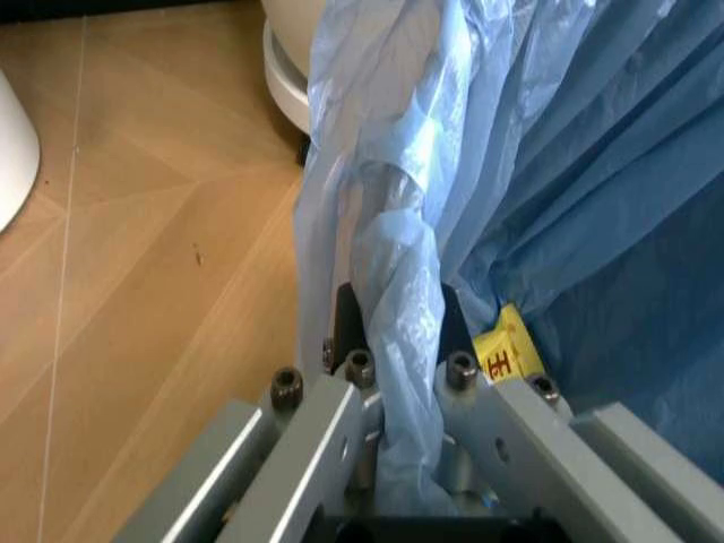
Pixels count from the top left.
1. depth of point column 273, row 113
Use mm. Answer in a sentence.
Along the camera's viewing axis, point column 273, row 113 is 734 millimeters out.
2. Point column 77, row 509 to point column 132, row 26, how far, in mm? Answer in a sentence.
Point column 77, row 509 and point column 132, row 26 sit about 755 millimeters from each other.
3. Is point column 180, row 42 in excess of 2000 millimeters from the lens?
no
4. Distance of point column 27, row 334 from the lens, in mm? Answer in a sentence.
The image puts point column 27, row 334 at a depth of 503 millimeters.
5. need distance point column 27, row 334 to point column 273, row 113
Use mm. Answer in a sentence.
The distance of point column 27, row 334 from point column 273, row 113 is about 475 millimeters.
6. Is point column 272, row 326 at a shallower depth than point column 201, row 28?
yes
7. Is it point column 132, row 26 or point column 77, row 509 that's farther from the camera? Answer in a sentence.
Looking at point column 132, row 26 and point column 77, row 509, the one further back is point column 132, row 26.
